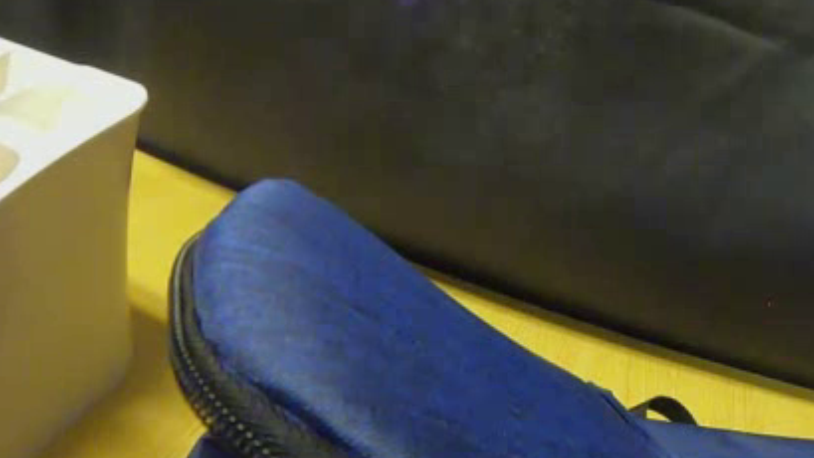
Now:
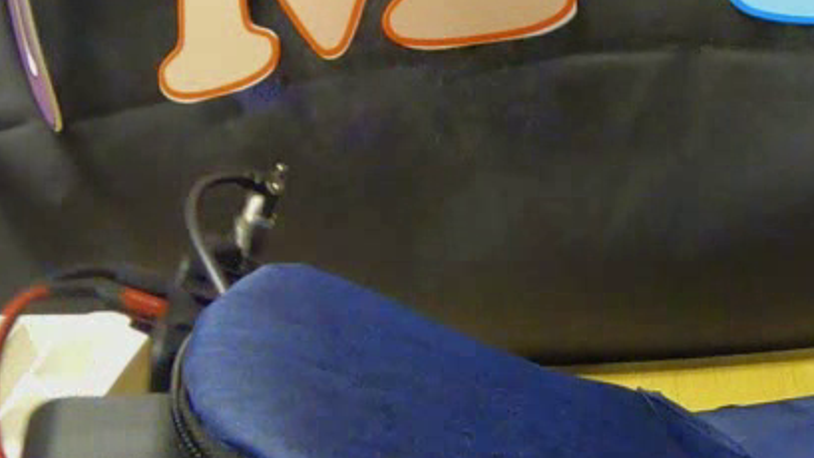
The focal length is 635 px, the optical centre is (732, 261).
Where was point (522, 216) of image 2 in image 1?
[556, 144]
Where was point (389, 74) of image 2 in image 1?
out of view
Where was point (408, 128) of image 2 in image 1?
[492, 14]
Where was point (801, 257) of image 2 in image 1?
[797, 288]
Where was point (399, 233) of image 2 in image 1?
[426, 112]
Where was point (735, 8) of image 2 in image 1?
out of view
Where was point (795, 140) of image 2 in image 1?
out of view
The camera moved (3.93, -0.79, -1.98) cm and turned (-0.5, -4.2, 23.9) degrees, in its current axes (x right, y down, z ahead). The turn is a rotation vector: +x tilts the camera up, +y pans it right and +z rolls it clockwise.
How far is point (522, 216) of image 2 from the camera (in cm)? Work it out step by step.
Match in image 1: (556, 144)
Lens distortion: too large to triangulate
Estimated depth ≈ 50.4 cm
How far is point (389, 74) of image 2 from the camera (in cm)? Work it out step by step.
Match in image 1: out of view, so can't triangulate
Estimated depth ≈ 43.4 cm
